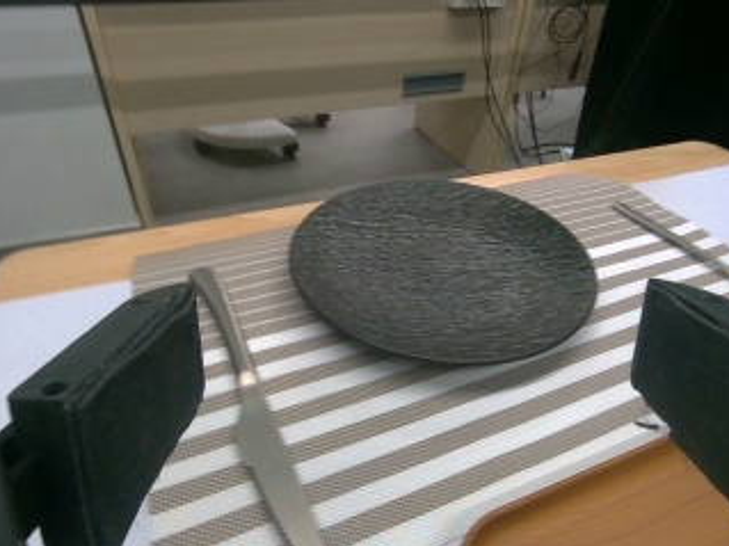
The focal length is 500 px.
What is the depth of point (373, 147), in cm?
199.0
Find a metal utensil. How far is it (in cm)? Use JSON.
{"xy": [263, 448], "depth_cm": 24.1}
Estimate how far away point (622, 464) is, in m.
0.231
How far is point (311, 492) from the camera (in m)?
0.226
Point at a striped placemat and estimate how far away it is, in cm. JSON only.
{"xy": [423, 442], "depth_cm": 24.8}
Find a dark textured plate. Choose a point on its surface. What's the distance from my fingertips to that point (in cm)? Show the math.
Where the fingertips would meet: at (409, 305), depth ≈ 11.4 cm
Dark textured plate: at (442, 268), depth ≈ 35.4 cm
Ahead = object depth − fingertip depth = 35.4 − 11.4 = 24.0 cm
Right of the fingertips ≈ 4.4 cm
Down from the fingertips ≈ -1.1 cm
Distance = √(ahead² + right² + down²) = √(24.0² + 4.4² + (-1.1)²) = 24.4 cm
